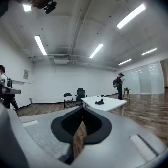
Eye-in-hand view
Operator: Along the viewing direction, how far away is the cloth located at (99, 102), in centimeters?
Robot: 74.3 cm
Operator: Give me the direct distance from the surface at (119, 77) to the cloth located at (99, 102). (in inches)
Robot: 81.9 in
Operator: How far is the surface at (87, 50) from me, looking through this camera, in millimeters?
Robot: 3021 mm
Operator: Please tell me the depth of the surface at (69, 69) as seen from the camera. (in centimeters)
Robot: 333.4 cm
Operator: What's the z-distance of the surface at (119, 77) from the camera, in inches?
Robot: 82.3 in
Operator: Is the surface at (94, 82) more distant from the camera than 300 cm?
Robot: yes
